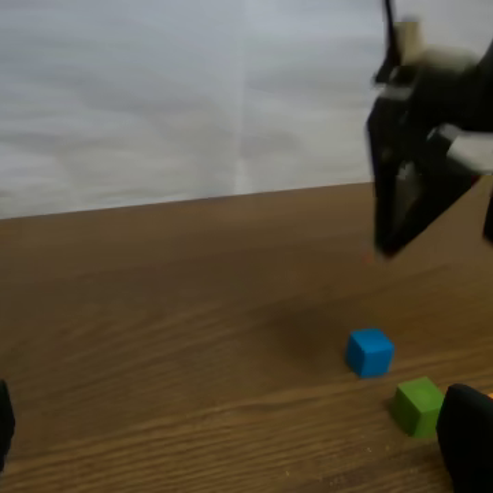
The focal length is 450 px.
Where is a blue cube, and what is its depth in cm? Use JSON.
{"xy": [370, 349], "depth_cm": 34.8}
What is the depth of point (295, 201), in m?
0.678
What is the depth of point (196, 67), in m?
0.585
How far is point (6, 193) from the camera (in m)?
0.585
